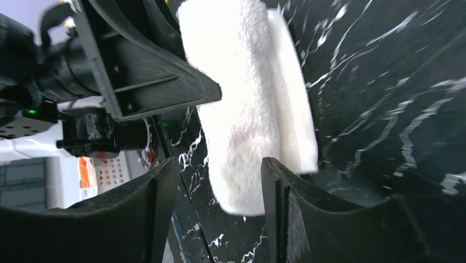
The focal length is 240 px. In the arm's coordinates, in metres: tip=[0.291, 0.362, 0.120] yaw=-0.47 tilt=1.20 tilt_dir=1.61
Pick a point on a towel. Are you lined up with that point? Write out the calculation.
Towel: pixel (232, 43)
Spot straight below the gripper: (289, 158)
Offset right in the picture ≈ -0.001 m
Offset up in the picture ≈ 0.080 m
Picture right, in the arm's axes = (cos(yaw), sin(yaw)) = (cos(-0.47), sin(-0.47)) = (0.892, -0.453)
Picture up, in the arm's axes = (-sin(yaw), cos(yaw)) = (0.453, 0.892)
Move = offset right × picture right + offset up × picture up = -0.001 × (0.892, -0.453) + 0.080 × (0.453, 0.892) = (0.035, 0.072) m
Goal = tip + move = (0.291, 0.362) + (0.035, 0.072) = (0.326, 0.434) m
Distance to move = √(0.035² + 0.072²) = 0.080 m
Lined up (within 0.02 m)? 0.080 ≥ 0.02, so no
